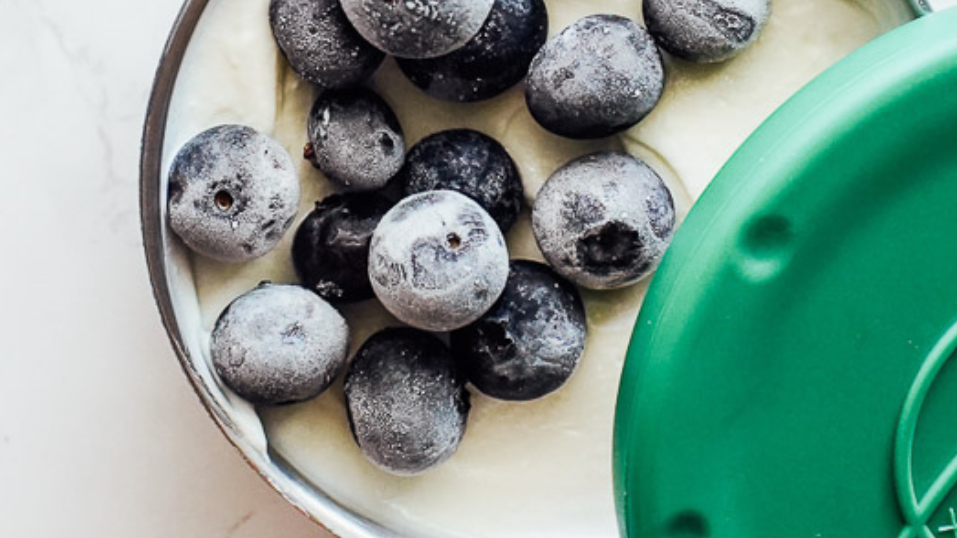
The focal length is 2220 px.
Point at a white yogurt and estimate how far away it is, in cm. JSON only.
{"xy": [690, 136], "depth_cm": 24.6}
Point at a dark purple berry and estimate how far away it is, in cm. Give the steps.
Pixel: (407, 401)
Edge pixels: (397, 326), (410, 474)
Size in the image = sqrt((410 - 397)^2 + (474 - 326)^2) = 149 px
Real size ≈ 1.6 cm
Depth = focal length * real size / size in the image = 2220 * 1.6 / 149 = 23.8 cm
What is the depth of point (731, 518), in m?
0.230
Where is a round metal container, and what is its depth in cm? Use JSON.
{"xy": [174, 57], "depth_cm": 23.4}
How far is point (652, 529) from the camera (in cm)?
22.8
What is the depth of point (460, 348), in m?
0.239
